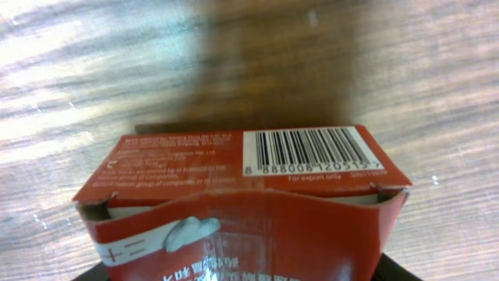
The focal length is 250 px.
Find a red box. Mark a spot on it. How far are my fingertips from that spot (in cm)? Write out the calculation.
Where the fingertips would meet: pixel (246, 232), depth ≈ 9.5 cm
Red box: pixel (238, 205), depth ≈ 5.2 cm
Ahead = object depth - fingertip depth = 5.2 - 9.5 = -4.3 cm
Right of the fingertips ≈ -0.2 cm
Down from the fingertips ≈ -2.1 cm
Distance = sqrt(ahead^2 + right^2 + down^2) = sqrt((-4.3)^2 + (-0.2)^2 + (-2.1)^2) = 4.8 cm
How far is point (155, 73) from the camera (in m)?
0.073
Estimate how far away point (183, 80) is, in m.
0.074
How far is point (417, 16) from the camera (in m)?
0.066
